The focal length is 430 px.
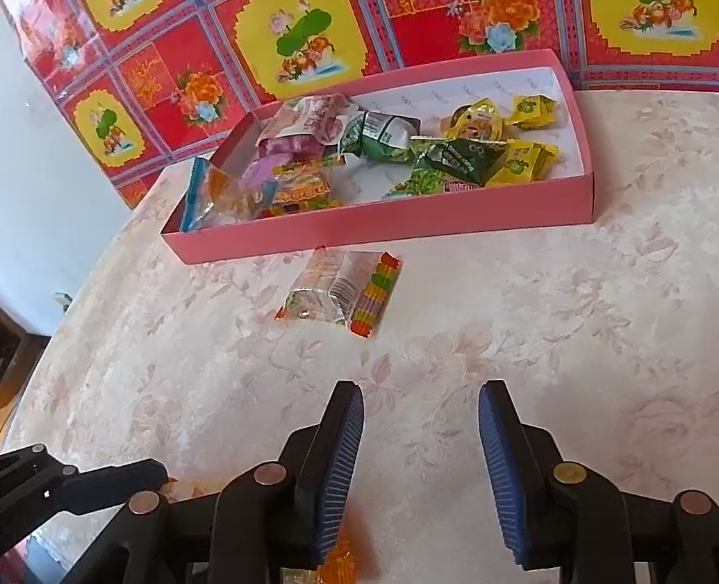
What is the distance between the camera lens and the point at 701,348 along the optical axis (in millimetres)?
131

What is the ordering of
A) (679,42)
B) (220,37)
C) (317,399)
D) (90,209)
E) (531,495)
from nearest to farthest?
(531,495), (317,399), (679,42), (220,37), (90,209)

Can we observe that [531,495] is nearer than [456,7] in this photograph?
Yes

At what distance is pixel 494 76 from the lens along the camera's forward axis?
0.30 metres

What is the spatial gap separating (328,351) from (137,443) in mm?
132

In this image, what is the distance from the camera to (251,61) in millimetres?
342

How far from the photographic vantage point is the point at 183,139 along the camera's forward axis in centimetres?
43.7

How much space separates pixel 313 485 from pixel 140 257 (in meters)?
0.33

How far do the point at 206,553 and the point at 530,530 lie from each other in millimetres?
62

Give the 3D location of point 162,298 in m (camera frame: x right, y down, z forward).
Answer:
(-0.146, 0.005, 0.293)

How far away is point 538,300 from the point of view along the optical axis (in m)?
0.18

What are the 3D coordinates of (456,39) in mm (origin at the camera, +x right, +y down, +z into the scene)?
(69, -198, 286)

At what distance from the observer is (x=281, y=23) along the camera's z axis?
307mm

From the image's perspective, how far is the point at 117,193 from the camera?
55.9 cm

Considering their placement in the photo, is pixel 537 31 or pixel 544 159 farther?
pixel 537 31

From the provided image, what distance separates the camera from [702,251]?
0.15 meters

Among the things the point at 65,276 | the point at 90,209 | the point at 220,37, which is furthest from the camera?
the point at 65,276

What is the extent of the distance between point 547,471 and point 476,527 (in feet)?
0.24

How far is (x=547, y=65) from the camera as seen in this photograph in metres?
0.27

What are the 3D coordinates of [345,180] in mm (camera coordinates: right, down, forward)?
(-11, -77, 292)

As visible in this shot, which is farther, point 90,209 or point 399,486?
point 90,209

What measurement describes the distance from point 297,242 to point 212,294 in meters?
0.07

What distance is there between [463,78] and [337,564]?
0.34m
